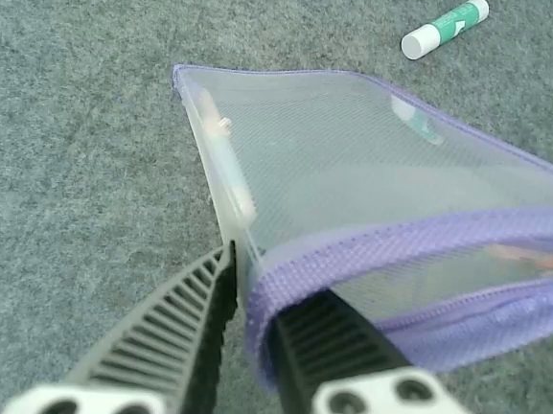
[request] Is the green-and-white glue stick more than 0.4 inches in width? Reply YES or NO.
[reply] YES
